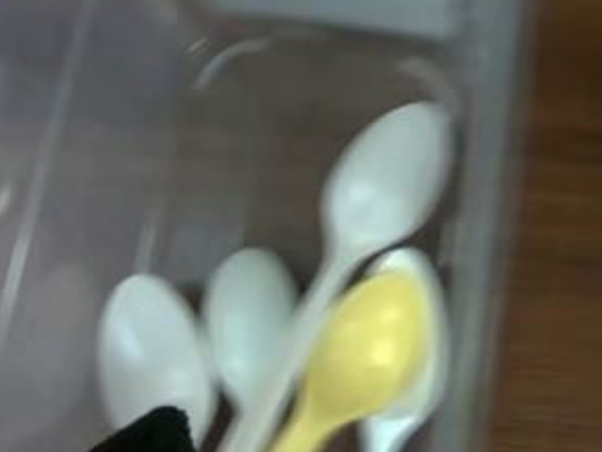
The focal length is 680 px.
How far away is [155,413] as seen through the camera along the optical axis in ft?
0.310

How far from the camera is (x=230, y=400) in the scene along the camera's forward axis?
242mm

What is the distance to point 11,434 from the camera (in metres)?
0.265

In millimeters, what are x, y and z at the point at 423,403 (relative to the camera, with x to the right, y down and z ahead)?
(40, 58, 220)

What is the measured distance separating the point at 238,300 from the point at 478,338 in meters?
0.084

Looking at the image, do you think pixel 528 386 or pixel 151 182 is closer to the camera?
pixel 528 386

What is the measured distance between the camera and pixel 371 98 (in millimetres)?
253

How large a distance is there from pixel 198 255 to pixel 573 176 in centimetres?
14.1

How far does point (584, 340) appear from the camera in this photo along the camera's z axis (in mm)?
227

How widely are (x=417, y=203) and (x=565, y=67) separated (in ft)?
0.260

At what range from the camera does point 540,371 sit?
0.229 metres

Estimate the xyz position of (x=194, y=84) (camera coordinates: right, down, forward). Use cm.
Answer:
(-3.9, -5.4, 26.9)

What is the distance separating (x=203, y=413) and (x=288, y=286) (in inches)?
1.97

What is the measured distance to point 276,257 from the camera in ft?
0.830

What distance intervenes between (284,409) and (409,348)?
4.9cm

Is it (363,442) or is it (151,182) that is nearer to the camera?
(363,442)

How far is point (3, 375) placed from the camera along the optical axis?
0.269 metres

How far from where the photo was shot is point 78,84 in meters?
0.279

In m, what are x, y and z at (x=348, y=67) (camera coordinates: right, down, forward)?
(0.019, -0.060, 0.256)

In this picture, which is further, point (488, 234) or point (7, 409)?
point (7, 409)

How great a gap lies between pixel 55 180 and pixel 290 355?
0.114 m
